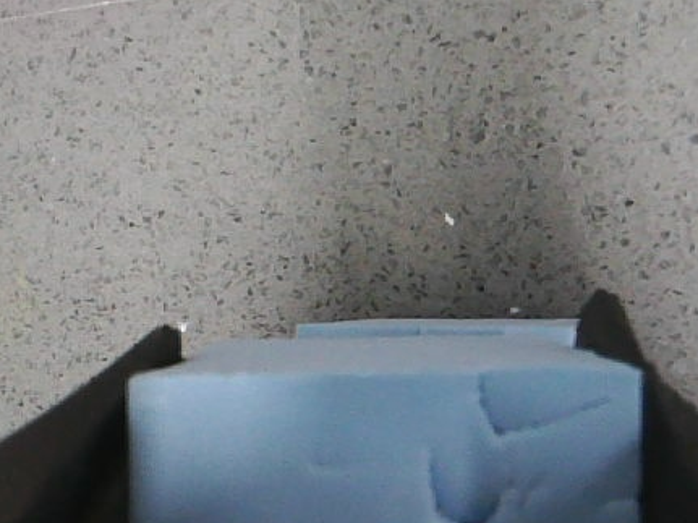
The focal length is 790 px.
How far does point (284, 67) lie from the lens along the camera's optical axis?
0.247 m

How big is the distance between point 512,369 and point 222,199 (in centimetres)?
17.5

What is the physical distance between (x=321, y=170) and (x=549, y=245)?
72 mm

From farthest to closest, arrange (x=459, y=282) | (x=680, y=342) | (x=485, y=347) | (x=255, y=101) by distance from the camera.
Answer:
1. (x=255, y=101)
2. (x=459, y=282)
3. (x=680, y=342)
4. (x=485, y=347)

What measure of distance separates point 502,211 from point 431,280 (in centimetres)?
2.8

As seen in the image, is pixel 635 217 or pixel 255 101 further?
pixel 255 101

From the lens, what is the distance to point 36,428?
0.087 m

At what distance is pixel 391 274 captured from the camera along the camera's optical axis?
0.230m

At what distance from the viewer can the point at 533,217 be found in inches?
8.42

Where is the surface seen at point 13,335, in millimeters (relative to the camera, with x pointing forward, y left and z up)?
(283, 114, -25)

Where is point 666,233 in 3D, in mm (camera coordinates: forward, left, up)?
(200, -82, 7)

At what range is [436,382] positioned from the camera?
9.1 centimetres

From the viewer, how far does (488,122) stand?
22.0 cm

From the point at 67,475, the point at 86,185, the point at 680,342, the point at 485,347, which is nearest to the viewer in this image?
the point at 67,475

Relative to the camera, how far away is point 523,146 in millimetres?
216

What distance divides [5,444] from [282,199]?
0.166m

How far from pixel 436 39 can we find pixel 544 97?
0.037 metres

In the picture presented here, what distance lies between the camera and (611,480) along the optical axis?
9.2 centimetres

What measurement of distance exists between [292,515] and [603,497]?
0.117 ft

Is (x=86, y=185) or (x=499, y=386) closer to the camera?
(x=499, y=386)

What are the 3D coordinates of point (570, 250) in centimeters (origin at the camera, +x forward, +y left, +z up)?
(21.0, -5.9, 0.3)

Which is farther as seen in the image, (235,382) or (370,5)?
(370,5)

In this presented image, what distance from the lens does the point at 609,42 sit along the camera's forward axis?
8.17 inches
